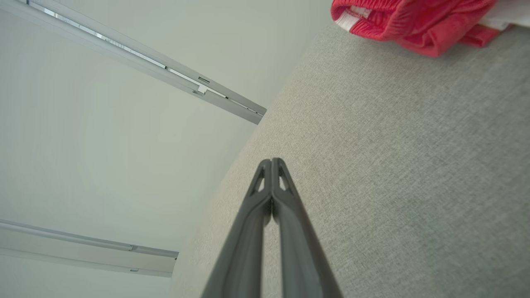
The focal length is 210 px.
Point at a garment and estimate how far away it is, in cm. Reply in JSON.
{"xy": [425, 24], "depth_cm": 12.8}
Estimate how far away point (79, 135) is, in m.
0.67
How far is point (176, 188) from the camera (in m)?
0.89
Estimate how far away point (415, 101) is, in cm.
14.9
